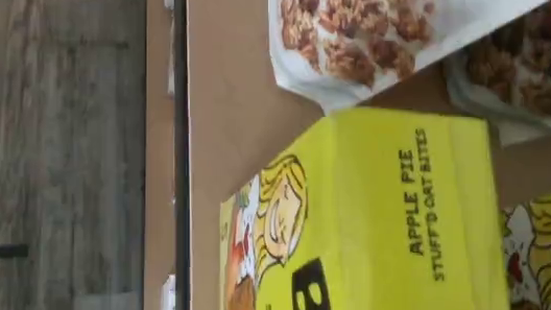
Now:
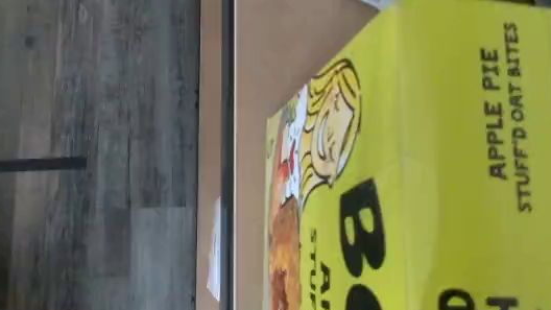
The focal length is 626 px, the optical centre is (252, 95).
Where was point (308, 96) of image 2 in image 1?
[259, 185]
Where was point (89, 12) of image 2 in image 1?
[33, 97]
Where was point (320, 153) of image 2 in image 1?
[273, 236]
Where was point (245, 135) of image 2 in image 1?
[201, 220]
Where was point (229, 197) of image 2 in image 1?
[184, 282]
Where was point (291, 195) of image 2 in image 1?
[247, 275]
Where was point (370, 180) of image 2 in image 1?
[317, 259]
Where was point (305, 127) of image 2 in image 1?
[258, 213]
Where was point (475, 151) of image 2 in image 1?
[397, 233]
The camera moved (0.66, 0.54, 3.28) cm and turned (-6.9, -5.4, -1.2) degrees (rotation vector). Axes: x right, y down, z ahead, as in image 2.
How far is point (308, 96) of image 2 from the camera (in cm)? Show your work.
In image 1: (259, 185)
Lens distortion: small
Corrected for the turn = (259, 185) rotated by (6.9, 5.4, 1.2) degrees = (317, 110)
Disparity in y = 110 - 96 = 14 px
Pixels from centre = 110 - 95 = 15 px
Depth = (focal length * move down - pixels from centre * move ahead) / disparity = (626 * 0.54 - 15 * 3.28) / 14 = (338.04 - 49.2) / 14 = 288.84 / 14 = 20.6 cm
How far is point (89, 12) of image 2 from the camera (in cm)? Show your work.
In image 1: (33, 97)
Lens distortion: small
Corrected for the turn = (33, 97) rotated by (6.9, 5.4, 1.2) degrees = (97, 18)
Disparity in x = 97 - 89 = 8 px, too small to triangulate
Depth by eye ~ 104.4 cm
